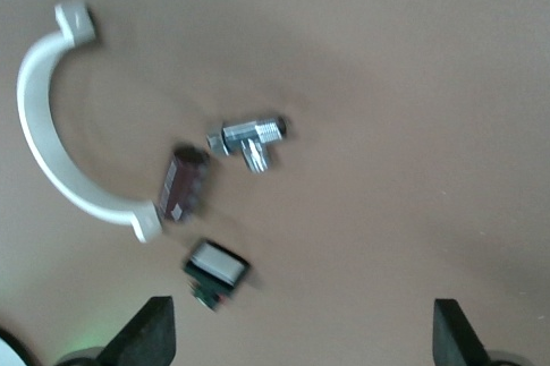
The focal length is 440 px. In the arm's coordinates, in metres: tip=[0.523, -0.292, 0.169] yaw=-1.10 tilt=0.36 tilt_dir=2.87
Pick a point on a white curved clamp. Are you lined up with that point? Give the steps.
White curved clamp: pixel (33, 124)
Spot straight below the gripper: (376, 160)
Gap right in the picture ≈ -0.297 m
Gap up in the picture ≈ 0.016 m
Picture right, in the arm's axes = (cos(yaw), sin(yaw)) = (cos(-1.10), sin(-1.10)) = (0.454, -0.891)
Picture up, in the arm's axes = (-sin(yaw), cos(yaw)) = (0.891, 0.454)
Move = gap right · picture right + gap up · picture up = -0.297 · (0.454, -0.891) + 0.016 · (0.891, 0.454) = (-0.121, 0.272) m
New position = tip + move = (0.523, -0.292) + (-0.121, 0.272) = (0.402, -0.020) m
Distance to move = √((-0.121)² + 0.272²) = 0.298 m
Lined up (within 0.02 m)? 0.298 ≥ 0.02, so no
